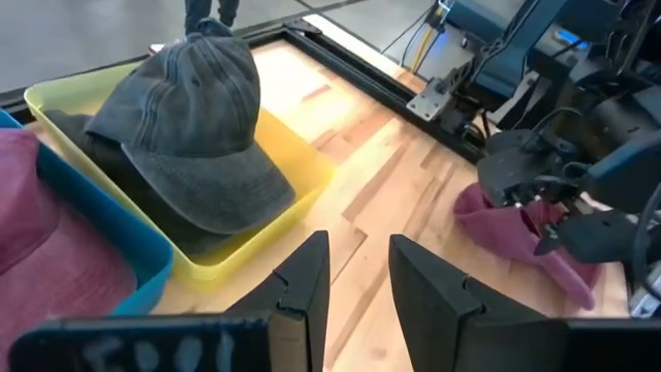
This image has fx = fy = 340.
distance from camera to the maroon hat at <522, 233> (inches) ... 16
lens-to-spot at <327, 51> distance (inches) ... 27
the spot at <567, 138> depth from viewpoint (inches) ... 12
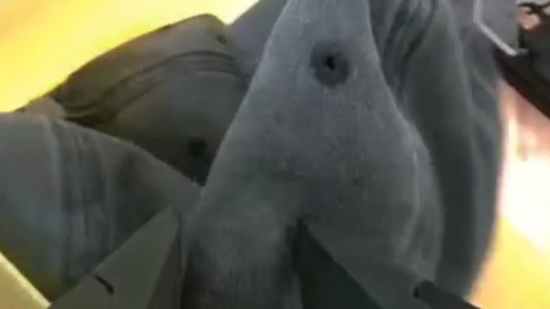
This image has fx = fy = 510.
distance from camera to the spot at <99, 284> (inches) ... 3
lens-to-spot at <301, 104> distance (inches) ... 4
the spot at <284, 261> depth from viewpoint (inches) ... 4
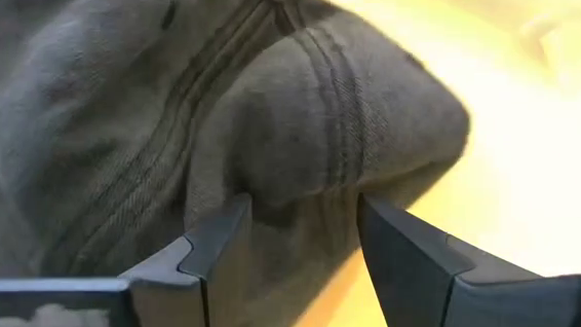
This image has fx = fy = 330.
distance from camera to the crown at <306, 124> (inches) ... 4
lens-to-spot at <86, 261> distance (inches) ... 4
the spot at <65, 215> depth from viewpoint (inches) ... 4
